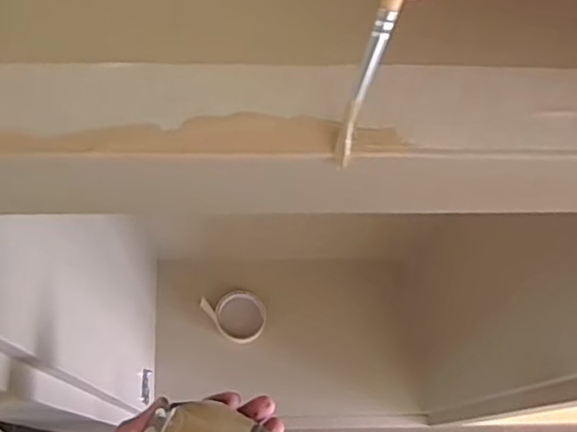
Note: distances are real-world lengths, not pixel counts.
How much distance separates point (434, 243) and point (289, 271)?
0.792 feet

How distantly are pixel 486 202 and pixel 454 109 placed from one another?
0.164 feet

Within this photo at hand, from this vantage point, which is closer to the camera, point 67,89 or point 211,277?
point 67,89

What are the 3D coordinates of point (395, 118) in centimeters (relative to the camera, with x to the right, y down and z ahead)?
(2.7, -2.4, 16.9)

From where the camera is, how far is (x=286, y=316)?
3.498ft

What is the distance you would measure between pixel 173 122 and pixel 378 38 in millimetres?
55

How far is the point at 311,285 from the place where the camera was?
1.06 metres

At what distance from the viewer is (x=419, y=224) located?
100.1cm

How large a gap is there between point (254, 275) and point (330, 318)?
0.485 ft

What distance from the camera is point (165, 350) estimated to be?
1.04 metres

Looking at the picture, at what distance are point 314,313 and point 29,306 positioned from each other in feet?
2.26

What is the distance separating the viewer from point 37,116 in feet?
0.54

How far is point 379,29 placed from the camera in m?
0.15

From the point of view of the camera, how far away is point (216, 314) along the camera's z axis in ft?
3.49

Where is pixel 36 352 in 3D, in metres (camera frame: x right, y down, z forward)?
(-0.178, 0.097, 0.430)

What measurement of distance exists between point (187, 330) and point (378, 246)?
1.140 feet

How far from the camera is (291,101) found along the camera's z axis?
0.17m

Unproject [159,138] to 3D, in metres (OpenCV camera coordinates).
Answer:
(-0.034, -0.019, 0.165)

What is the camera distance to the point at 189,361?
1.05 metres
